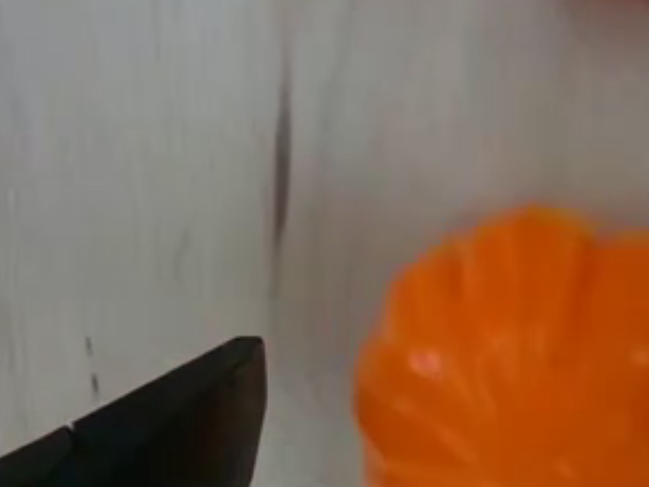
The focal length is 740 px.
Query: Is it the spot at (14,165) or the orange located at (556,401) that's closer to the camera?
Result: Closer: the orange located at (556,401)
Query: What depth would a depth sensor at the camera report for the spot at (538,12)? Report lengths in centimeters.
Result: Maybe 10.4 centimetres.
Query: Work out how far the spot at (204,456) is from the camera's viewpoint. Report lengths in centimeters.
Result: About 8.6 centimetres.
